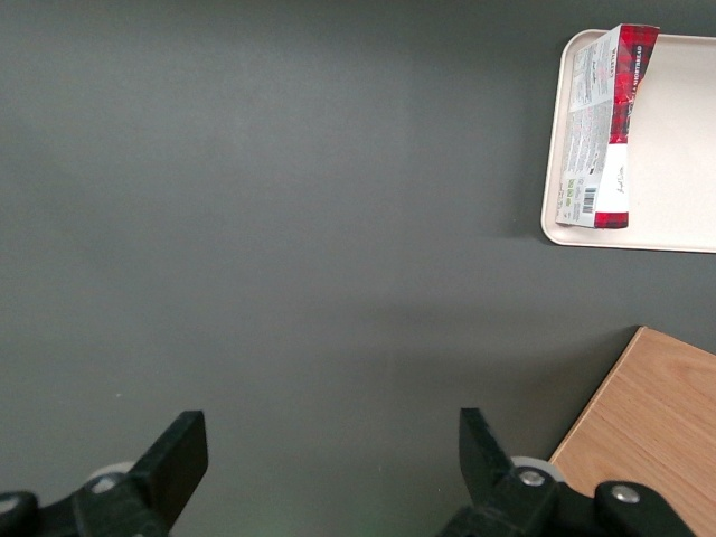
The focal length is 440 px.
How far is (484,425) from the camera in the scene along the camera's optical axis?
13.2cm

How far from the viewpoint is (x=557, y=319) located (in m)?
0.607

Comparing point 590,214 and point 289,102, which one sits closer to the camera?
point 590,214

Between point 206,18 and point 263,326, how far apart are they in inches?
15.45

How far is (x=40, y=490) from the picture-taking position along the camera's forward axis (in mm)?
641

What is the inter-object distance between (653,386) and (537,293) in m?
0.177

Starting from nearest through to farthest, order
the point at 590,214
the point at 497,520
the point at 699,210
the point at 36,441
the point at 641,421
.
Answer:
1. the point at 497,520
2. the point at 590,214
3. the point at 641,421
4. the point at 699,210
5. the point at 36,441

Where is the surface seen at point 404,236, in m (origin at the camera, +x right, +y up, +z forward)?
(0.057, 0.050, 0.579)

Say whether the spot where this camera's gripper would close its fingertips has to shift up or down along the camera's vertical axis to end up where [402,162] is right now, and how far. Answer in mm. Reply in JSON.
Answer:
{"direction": "up", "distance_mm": 196}

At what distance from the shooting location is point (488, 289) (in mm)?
596

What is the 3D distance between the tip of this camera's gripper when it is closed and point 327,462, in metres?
0.532

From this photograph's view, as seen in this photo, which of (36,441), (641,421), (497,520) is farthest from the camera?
(36,441)

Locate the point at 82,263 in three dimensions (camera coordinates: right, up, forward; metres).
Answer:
(-0.373, 0.014, 0.577)

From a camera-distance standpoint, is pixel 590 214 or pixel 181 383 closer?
pixel 590 214

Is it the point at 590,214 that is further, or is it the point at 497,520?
the point at 590,214

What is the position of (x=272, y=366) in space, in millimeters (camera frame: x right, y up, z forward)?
(-125, -130, 611)

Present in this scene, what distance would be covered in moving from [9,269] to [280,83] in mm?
437

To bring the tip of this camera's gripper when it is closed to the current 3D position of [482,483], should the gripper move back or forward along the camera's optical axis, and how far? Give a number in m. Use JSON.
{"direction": "back", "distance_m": 0.046}

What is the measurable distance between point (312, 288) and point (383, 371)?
0.513ft

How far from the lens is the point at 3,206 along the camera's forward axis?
0.560 meters

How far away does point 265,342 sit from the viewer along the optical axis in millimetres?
603

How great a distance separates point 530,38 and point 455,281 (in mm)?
318

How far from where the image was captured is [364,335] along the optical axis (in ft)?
1.982

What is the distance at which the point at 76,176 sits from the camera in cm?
55.4

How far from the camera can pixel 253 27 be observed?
0.525 metres

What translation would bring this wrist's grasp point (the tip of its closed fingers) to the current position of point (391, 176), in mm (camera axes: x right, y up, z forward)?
(50, 180, 400)

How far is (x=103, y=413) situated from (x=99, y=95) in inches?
17.04
